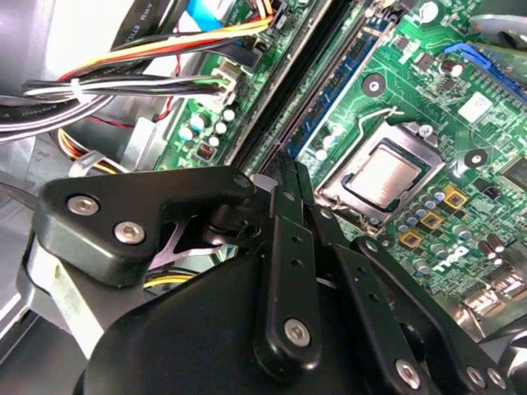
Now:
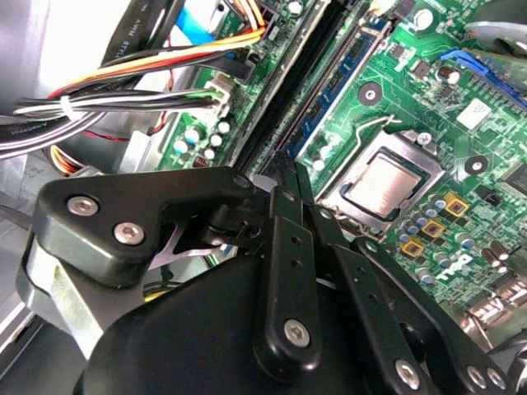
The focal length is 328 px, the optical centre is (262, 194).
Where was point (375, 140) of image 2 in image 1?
[378, 131]
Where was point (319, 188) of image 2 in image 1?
[320, 178]
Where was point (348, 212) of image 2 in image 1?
[349, 202]
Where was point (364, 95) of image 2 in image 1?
[368, 86]
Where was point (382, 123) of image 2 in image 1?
[385, 115]
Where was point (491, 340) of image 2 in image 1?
[484, 330]
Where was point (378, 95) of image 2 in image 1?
[381, 87]
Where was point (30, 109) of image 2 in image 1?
[41, 90]
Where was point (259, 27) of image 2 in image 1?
[268, 15]
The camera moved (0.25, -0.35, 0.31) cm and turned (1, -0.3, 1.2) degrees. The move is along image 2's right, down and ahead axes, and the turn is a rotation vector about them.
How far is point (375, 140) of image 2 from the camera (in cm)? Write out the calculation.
Same point in image 1: (378, 131)
Lens distortion: small
With the camera's turn undone = (378, 131) rotated by (-1, 0.3, -1.2) degrees = (378, 134)
Disparity in y = 134 - 140 = -6 px, too small to triangulate
Depth: about 17.3 cm
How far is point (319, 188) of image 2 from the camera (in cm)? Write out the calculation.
Same point in image 1: (320, 178)
Lens distortion: small
With the camera's turn undone = (320, 178) rotated by (-1, 0.3, -1.2) degrees = (321, 182)
Disparity in y = 182 - 188 = -6 px, too small to triangulate
Depth: about 19.5 cm
